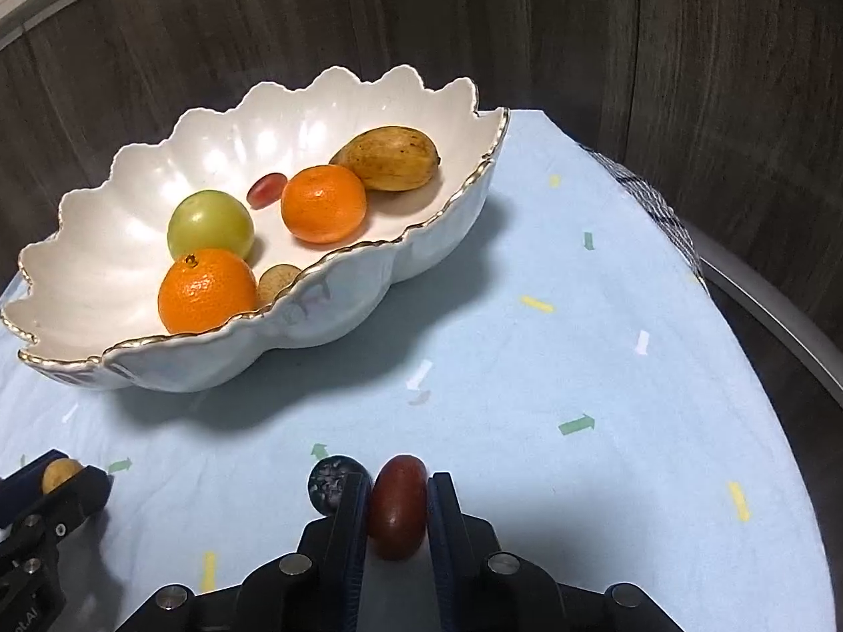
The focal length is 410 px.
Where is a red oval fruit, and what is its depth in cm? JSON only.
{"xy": [395, 504], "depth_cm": 11.5}
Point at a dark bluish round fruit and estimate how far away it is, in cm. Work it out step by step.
Position in the image: (329, 474)
Edges: (311, 500), (357, 461)
Apparent size = √((357 - 311)² + (500 - 461)²) = 60 px
Real size ≈ 2.0 cm
Depth = focal length × real size / apparent size = 410 × 2.0 / 60 = 13.7 cm
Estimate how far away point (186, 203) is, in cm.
18.1
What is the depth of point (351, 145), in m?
0.19
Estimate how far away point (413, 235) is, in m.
0.12
